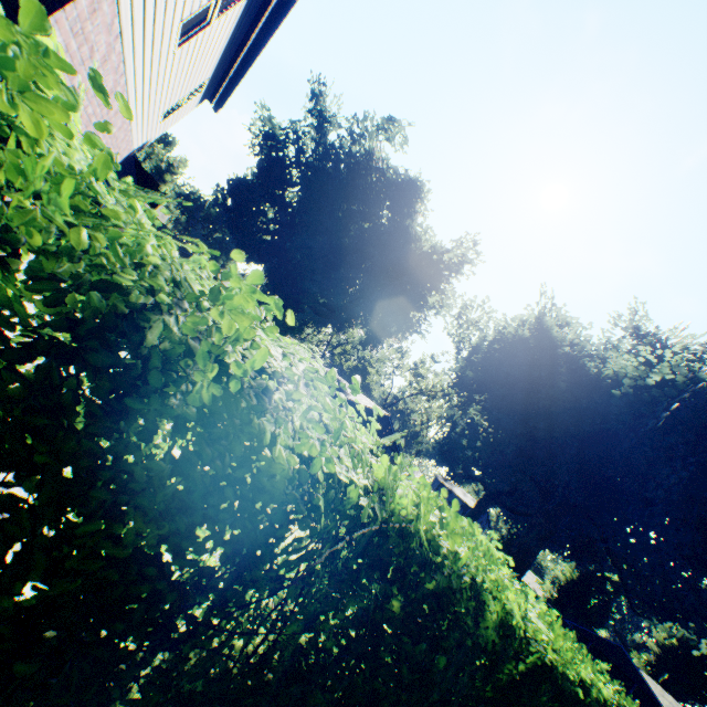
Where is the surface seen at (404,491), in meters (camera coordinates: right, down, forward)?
(0.33, 0.87, 2.25)

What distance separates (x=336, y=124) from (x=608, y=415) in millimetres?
35258

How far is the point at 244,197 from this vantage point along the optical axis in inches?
1417

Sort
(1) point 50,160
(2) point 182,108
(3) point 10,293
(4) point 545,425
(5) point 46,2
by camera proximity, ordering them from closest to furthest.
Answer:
(1) point 50,160, (3) point 10,293, (5) point 46,2, (2) point 182,108, (4) point 545,425

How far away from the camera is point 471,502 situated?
71.4 m

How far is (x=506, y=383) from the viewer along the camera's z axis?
2377 centimetres

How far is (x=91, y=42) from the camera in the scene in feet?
12.5

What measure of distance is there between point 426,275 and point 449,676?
32.6m

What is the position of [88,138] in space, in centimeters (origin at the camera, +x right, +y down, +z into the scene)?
(-71, -58, 96)

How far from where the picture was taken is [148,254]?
1015mm

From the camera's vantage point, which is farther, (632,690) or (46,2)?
(632,690)

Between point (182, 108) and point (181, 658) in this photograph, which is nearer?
point (181, 658)

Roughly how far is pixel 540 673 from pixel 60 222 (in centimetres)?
576

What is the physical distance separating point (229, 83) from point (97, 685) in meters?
13.0

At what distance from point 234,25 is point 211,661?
9.58 meters

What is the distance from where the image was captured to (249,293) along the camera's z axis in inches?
49.0

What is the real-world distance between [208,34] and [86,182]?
7688mm

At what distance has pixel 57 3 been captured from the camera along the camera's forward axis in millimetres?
3012

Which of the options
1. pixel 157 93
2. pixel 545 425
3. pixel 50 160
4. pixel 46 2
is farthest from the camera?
pixel 545 425

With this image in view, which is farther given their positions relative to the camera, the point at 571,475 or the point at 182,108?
the point at 571,475

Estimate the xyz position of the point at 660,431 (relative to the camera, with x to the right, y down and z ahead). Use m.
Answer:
(18.64, 4.74, 21.50)

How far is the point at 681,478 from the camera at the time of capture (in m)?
18.6

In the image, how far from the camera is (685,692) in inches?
1928
